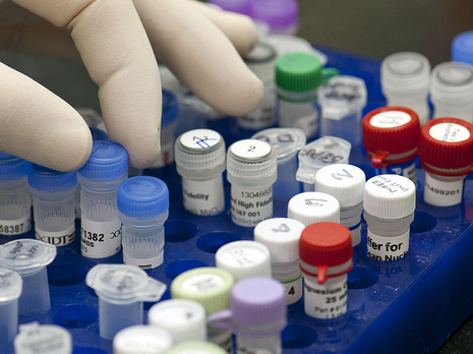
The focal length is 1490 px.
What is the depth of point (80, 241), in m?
0.379
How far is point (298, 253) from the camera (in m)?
0.345
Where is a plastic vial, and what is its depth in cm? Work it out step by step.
Pixel: (101, 199)
Opposite edges: (97, 257), (106, 141)
Size in the image = sqrt((106 - 97)^2 + (257 - 141)^2) = 116 px
True size ≈ 2.9 cm
Depth = focal length * true size / size in the image = 1490 * 2.9 / 116 = 37.2 cm
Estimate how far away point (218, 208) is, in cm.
39.0
